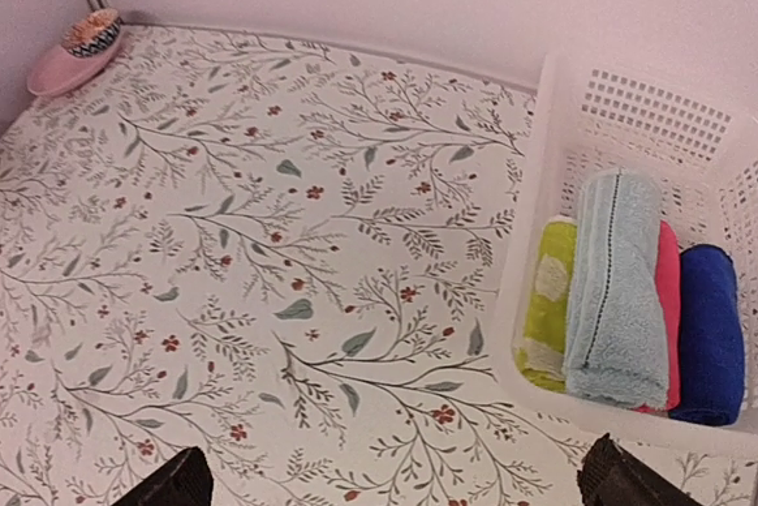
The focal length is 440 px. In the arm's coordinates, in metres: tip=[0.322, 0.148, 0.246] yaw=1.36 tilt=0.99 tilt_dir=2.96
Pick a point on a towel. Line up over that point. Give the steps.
Towel: pixel (711, 348)
Going straight down, the gripper lands at: (411, 487)
Gap right in the image ≈ 0.232 m
Gap up in the image ≈ 0.068 m
Image right, in the arm's axes = (cos(yaw), sin(yaw)) = (cos(1.36), sin(1.36)) = (0.209, 0.978)
Image up, in the arm's axes = (-sin(yaw), cos(yaw)) = (-0.978, 0.209)
Move = gap right * image right + gap up * image up = 0.232 * (0.209, 0.978) + 0.068 * (-0.978, 0.209) = (-0.018, 0.241) m
Goal = tip + move = (0.322, 0.148) + (-0.018, 0.241) = (0.304, 0.389) m
Distance to move = sqrt((-0.018)^2 + 0.241^2) = 0.242 m
Lined up to begin with (within 0.02 m)? 0.242 >= 0.02, so no
